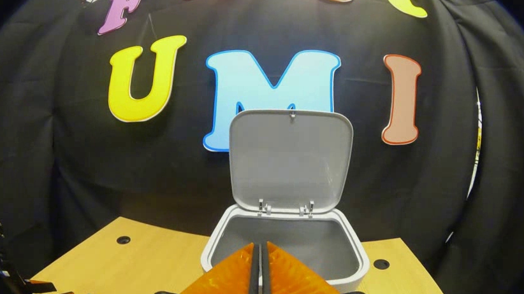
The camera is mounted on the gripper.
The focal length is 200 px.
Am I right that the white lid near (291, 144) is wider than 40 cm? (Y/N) N
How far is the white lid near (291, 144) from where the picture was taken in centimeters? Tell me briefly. Estimated at 30.1 cm.
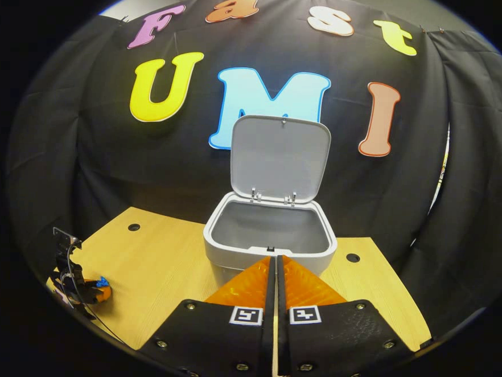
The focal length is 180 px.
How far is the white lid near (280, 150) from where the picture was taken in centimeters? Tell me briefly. Estimated at 34.6 cm.
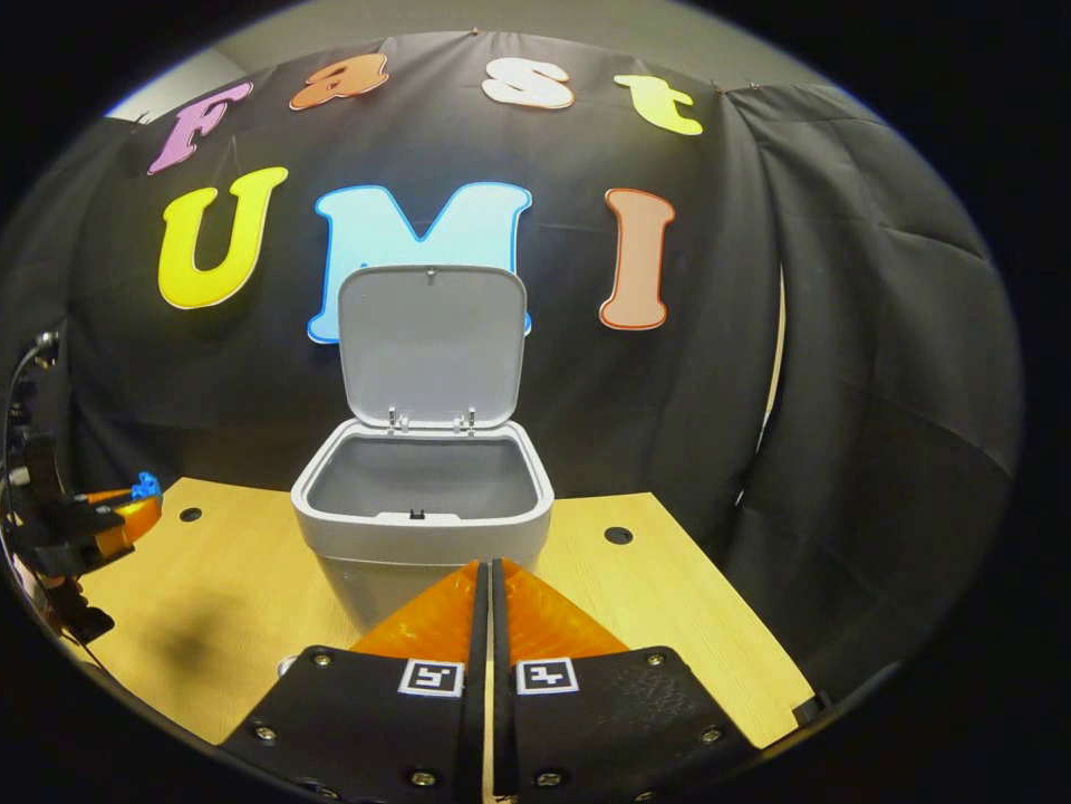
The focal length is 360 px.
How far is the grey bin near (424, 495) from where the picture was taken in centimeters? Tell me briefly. Estimated at 43.0 cm.
